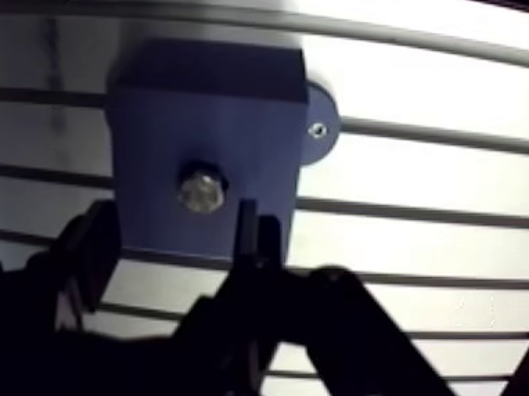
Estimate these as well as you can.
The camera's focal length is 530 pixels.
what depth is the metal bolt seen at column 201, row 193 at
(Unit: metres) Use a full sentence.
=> From the viewpoint of this photo, the metal bolt seen at column 201, row 193 is 0.20 m away.
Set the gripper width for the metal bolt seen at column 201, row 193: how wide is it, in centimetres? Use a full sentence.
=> The metal bolt seen at column 201, row 193 is approximately 2 cm in width.
